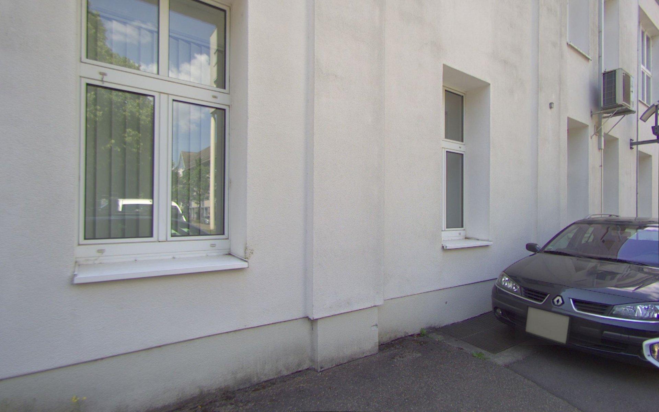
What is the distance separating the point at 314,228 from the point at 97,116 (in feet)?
6.89

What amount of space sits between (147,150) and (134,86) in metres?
0.49

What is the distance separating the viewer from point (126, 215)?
309cm

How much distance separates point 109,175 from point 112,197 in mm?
194

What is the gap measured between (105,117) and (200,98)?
0.86 metres

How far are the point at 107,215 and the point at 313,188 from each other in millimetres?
1823

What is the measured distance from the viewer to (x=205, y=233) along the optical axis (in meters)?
3.49

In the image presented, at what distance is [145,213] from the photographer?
8.94ft

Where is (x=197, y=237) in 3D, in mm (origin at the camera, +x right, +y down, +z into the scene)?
(-1396, 284, 3503)

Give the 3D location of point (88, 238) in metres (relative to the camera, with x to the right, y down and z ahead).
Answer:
(-2.07, 0.24, 2.87)

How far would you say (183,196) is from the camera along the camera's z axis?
134 inches

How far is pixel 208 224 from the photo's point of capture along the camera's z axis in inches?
140

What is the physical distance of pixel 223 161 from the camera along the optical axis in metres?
3.12

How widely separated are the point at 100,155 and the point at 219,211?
1094 mm

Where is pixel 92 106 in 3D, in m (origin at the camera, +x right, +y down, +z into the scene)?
(-2.08, -0.85, 2.94)

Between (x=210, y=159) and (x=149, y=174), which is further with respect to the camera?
(x=210, y=159)

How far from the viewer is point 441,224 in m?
5.11

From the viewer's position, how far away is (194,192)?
3.48m

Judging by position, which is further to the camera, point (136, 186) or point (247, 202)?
point (136, 186)

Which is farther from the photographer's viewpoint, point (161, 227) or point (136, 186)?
point (136, 186)

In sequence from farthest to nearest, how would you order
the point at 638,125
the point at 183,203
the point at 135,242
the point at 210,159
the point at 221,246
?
1. the point at 638,125
2. the point at 210,159
3. the point at 183,203
4. the point at 221,246
5. the point at 135,242

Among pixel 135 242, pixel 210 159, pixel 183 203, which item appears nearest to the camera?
pixel 135 242

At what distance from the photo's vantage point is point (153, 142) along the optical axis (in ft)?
9.05
